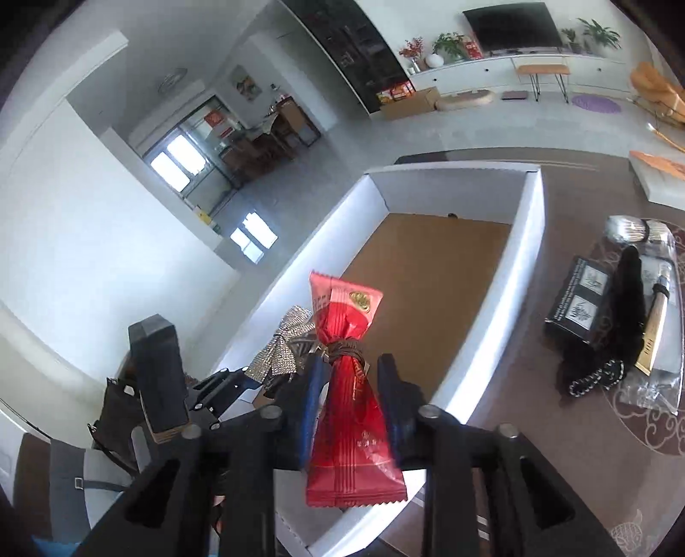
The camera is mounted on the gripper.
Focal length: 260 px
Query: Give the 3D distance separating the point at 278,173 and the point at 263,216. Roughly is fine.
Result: Somewhere around 1.4m.
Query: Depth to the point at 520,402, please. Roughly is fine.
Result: It's about 0.2m away.
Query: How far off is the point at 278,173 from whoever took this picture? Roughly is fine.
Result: Its depth is about 3.8m.
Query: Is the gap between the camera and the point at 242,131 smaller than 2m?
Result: no
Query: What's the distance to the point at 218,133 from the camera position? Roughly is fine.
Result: 4.0m or so.
